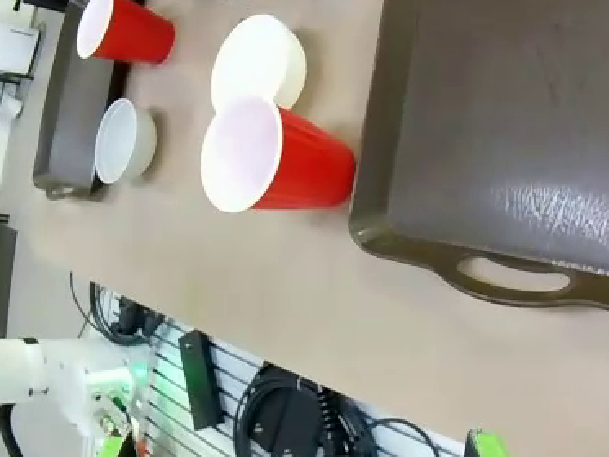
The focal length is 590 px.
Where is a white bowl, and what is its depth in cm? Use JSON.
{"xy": [124, 152], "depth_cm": 72.6}
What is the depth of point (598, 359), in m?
0.350
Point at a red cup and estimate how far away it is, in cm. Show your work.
Location: (315, 175)
Opposite edges: (278, 108), (278, 208)
Span in pixels = 208 - 108 = 100 px
Real span ≈ 7.9 cm
Depth = focal length * real span / span in pixels = 590 * 7.9 / 100 = 46.6 cm
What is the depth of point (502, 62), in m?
0.405
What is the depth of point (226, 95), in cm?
57.2
